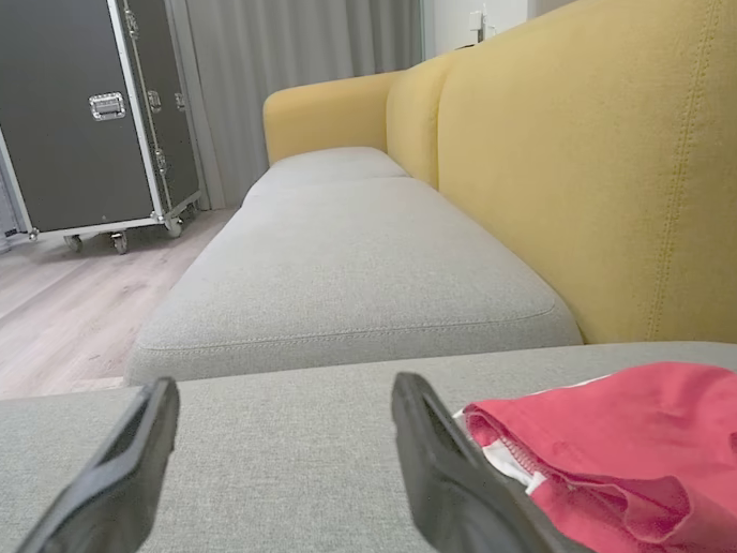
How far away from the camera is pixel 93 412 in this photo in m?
0.39

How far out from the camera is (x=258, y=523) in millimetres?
253

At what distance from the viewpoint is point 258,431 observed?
0.34m

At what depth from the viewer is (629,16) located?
0.64m

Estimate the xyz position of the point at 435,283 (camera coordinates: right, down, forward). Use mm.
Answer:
(81, 11, 693)

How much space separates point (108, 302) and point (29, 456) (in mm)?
1710

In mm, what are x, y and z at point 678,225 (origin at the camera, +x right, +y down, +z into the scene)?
(296, -46, 573)

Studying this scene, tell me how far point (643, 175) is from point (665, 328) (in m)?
0.16

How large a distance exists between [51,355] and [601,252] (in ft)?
4.78

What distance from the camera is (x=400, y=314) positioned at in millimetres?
638

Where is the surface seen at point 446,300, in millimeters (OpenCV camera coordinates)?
(90, 31, 657)

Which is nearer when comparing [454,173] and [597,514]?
[597,514]

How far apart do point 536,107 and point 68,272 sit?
87.77 inches

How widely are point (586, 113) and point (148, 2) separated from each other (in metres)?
2.78

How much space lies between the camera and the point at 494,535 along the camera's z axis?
0.07m

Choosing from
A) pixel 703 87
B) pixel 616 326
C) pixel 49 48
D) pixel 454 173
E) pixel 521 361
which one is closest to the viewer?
pixel 521 361

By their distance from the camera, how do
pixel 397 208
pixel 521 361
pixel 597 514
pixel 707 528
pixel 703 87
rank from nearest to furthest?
pixel 707 528 < pixel 597 514 < pixel 521 361 < pixel 703 87 < pixel 397 208

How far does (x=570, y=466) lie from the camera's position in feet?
0.77

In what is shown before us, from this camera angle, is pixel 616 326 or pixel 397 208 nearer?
pixel 616 326

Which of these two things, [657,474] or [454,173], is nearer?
[657,474]

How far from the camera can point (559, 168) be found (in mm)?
769

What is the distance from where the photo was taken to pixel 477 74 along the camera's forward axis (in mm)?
1223

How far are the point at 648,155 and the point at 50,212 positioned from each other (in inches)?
105.44
